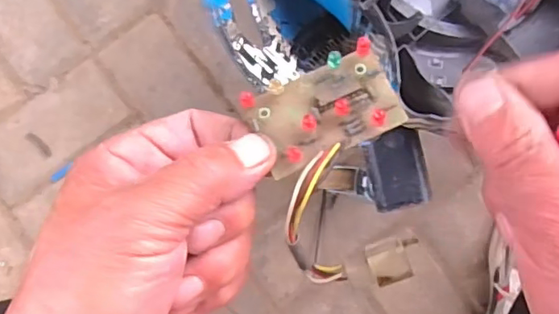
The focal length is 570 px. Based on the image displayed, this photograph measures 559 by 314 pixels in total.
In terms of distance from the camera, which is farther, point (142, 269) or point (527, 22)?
point (527, 22)

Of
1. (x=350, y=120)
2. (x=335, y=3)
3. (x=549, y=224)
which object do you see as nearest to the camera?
(x=549, y=224)

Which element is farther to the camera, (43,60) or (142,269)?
(43,60)

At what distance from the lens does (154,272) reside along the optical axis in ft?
0.646

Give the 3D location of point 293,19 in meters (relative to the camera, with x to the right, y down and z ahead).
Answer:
(0.012, -0.114, 0.469)

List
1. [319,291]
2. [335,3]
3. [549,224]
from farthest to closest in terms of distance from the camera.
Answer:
[319,291], [335,3], [549,224]

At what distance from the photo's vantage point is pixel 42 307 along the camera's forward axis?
7.51 inches

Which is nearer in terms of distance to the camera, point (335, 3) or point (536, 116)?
point (536, 116)

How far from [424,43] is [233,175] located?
302 millimetres

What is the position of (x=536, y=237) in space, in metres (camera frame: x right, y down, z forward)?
(0.087, 0.027, 0.190)

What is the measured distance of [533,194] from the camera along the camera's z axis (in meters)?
0.192

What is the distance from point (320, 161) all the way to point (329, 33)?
31.6 cm

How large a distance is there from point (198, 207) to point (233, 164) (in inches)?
0.84

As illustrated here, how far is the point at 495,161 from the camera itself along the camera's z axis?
0.203 metres

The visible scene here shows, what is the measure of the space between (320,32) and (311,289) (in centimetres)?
33.2

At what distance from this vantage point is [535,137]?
19.8 centimetres

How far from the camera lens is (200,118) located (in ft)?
0.803

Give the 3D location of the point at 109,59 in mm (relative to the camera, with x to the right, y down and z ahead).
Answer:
(-214, -123, 714)

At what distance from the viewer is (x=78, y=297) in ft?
0.625

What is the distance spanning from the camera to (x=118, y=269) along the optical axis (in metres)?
0.192

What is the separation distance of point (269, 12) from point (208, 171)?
0.263 metres

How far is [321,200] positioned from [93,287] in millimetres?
514

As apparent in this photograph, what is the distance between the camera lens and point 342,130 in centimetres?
22.7
